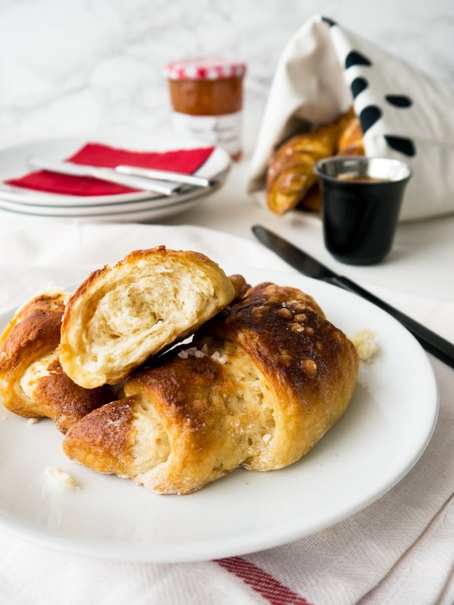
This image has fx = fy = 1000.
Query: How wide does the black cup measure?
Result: approximately 5.1 cm
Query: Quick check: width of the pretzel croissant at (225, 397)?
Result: approximately 7.0 cm
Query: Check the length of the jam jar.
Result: approximately 9.0 cm
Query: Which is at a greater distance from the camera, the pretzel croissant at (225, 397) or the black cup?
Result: the black cup
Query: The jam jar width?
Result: approximately 6.1 cm
